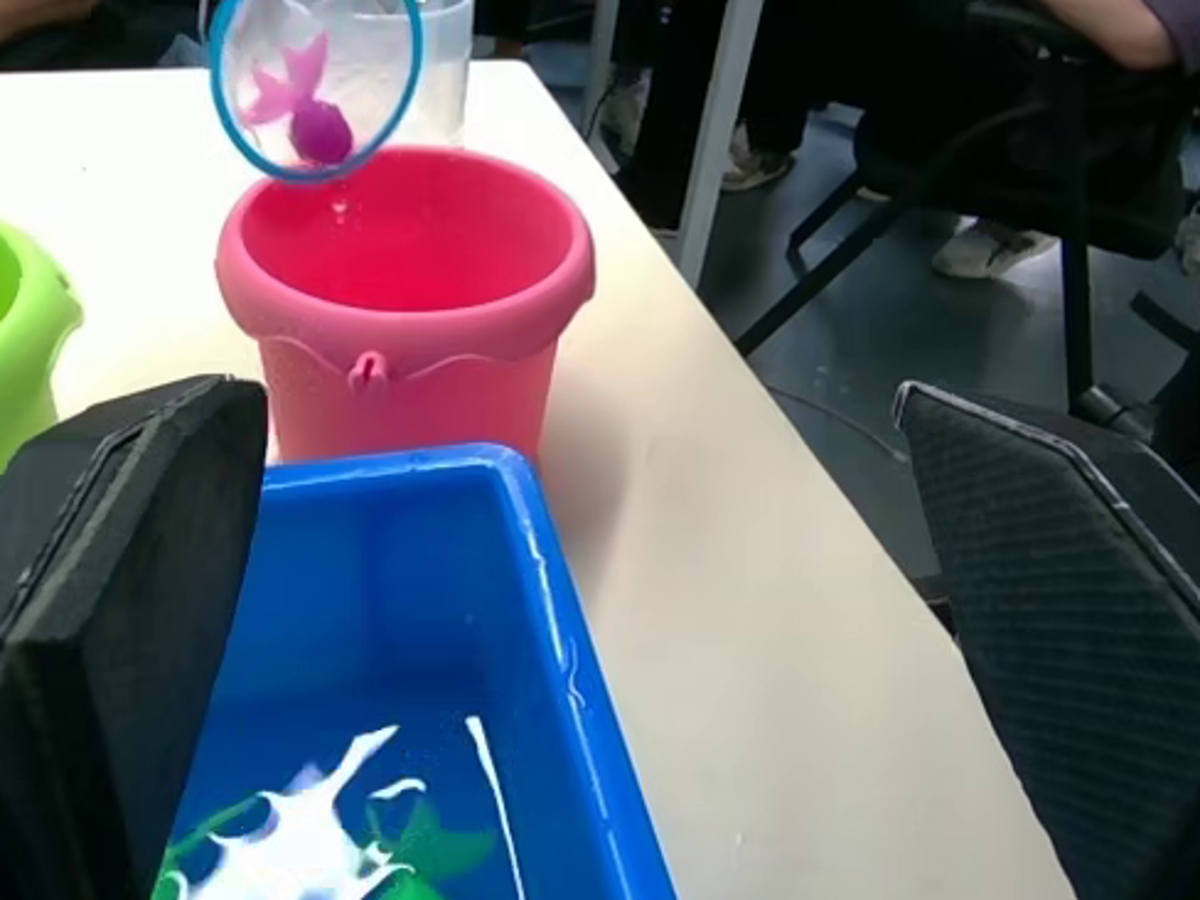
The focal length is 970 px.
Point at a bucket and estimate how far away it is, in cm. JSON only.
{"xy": [370, 357], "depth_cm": 24.1}
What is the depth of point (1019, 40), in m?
1.073
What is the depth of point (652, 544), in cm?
32.8
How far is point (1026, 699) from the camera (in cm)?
7.7
